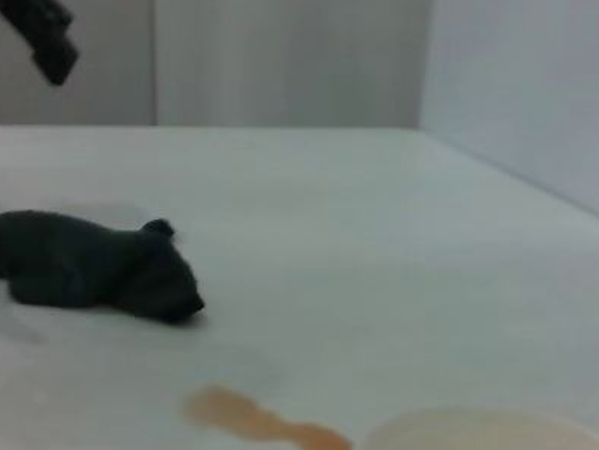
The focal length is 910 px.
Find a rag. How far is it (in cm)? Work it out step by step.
Pixel: (71, 265)
Opposite edges: (59, 307), (71, 216)
Apparent size = √((71 − 59)² + (307 − 216)²) = 92 px
Real size ≈ 4.6 cm
Distance from the camera = focal length × real size / apparent size = 910 × 4.6 / 92 = 45.5 cm
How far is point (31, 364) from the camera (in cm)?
39.8
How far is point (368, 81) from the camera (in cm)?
127.8
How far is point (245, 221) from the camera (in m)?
0.599
